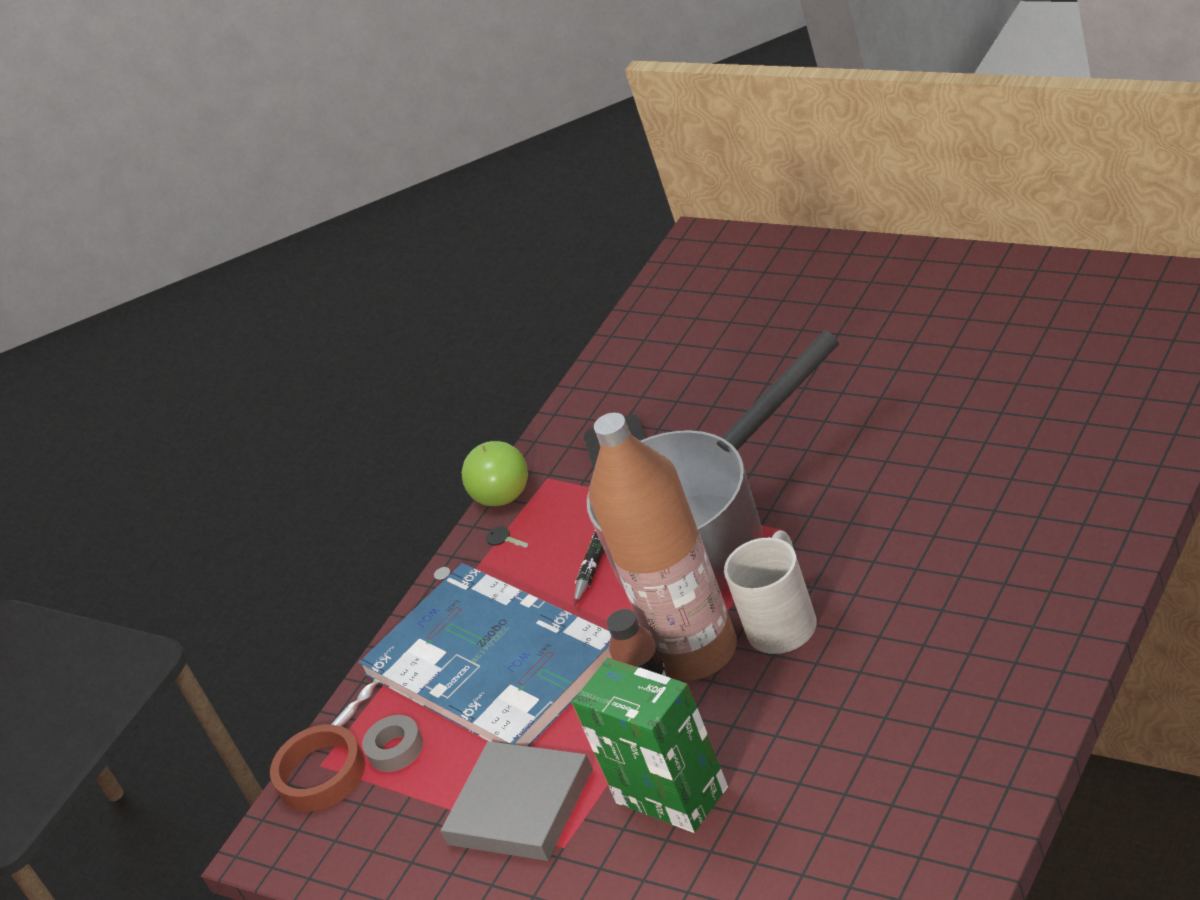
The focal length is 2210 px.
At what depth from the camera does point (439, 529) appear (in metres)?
4.027

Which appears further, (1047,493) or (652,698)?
(1047,493)

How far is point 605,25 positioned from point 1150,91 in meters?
2.610

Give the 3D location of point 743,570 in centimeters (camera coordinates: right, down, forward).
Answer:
(14.5, 12.1, 222.7)

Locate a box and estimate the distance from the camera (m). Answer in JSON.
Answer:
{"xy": [650, 743], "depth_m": 2.002}

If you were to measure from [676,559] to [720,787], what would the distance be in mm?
220

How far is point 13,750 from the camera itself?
3.200 metres

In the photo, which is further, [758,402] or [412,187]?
[412,187]

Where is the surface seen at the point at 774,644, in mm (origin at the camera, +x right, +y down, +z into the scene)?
(174, 194, 2209)

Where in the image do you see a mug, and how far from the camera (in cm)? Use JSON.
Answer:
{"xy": [771, 594], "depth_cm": 216.4}

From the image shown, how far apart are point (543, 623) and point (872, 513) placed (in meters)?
0.365

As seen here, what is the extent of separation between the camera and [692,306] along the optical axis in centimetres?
269.3

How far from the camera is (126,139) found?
15.453 ft

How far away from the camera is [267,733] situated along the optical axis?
375.6 centimetres

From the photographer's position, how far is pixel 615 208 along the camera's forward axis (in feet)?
15.238

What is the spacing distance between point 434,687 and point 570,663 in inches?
5.82

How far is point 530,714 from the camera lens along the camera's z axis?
2225mm

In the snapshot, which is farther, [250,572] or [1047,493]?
[250,572]

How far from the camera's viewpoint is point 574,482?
8.231 feet
